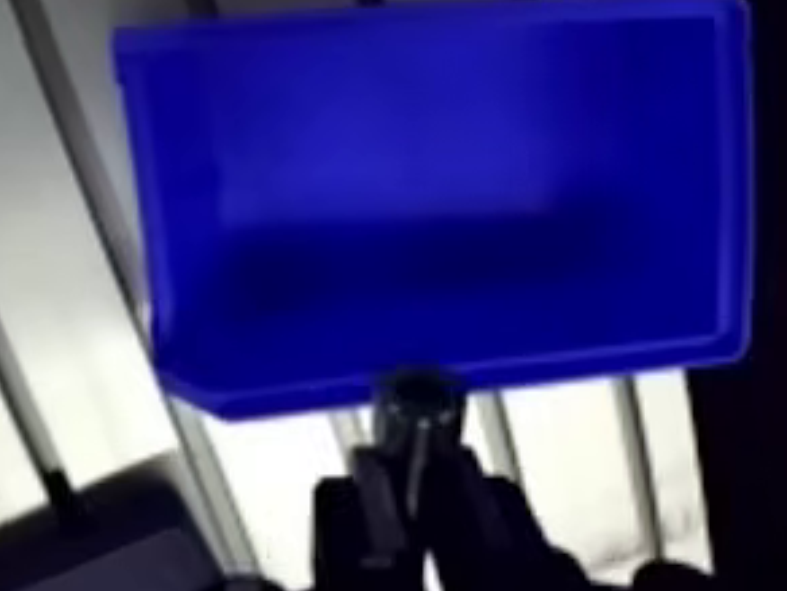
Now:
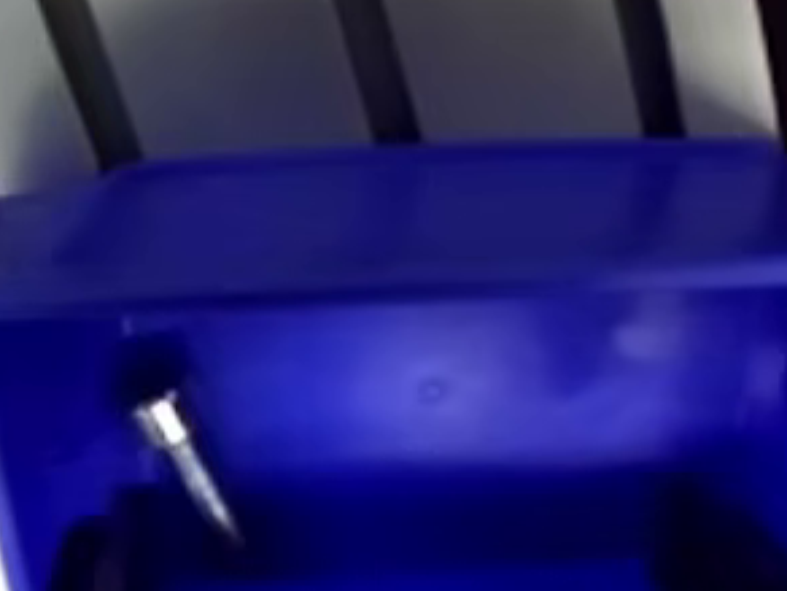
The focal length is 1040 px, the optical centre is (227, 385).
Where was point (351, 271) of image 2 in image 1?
[378, 12]
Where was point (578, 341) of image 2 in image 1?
[490, 126]
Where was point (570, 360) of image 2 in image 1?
[486, 138]
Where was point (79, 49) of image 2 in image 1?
out of view
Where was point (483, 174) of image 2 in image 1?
[427, 8]
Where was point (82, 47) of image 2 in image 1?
out of view
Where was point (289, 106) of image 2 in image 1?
out of view
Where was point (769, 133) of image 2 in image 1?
out of view
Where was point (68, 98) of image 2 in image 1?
out of view
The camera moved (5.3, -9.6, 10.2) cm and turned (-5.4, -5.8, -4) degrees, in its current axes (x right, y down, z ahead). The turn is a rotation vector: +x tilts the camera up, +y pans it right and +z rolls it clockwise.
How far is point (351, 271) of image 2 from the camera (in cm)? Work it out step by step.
Same point in image 1: (378, 12)
Lens distortion: too large to triangulate
Depth ~ 12.4 cm
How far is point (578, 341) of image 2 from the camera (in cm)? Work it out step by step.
Same point in image 1: (490, 126)
Lens distortion: too large to triangulate
Depth ~ 19.5 cm
